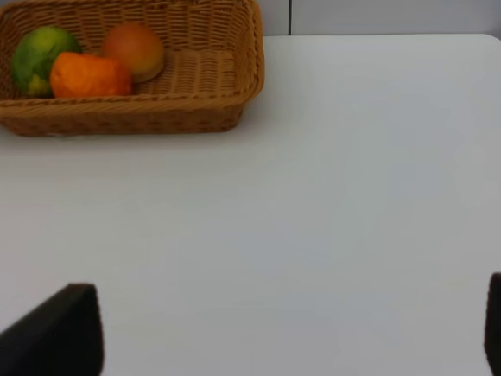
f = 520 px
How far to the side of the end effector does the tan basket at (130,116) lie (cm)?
Left by 13.3 cm

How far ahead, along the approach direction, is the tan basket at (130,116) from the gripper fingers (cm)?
39.3 cm

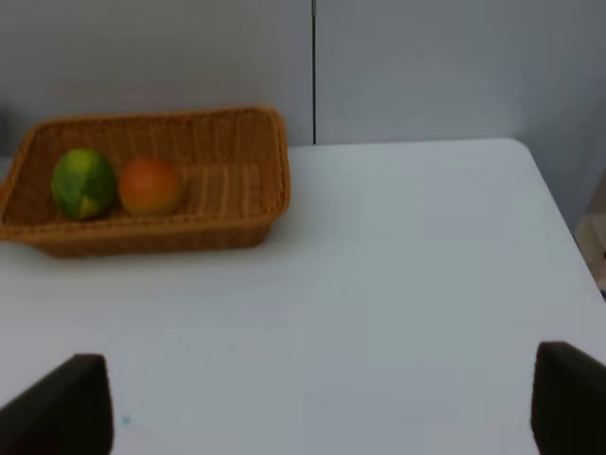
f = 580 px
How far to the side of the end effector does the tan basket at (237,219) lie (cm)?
Left by 5.6 cm

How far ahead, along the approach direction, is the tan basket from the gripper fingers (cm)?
42.0 cm

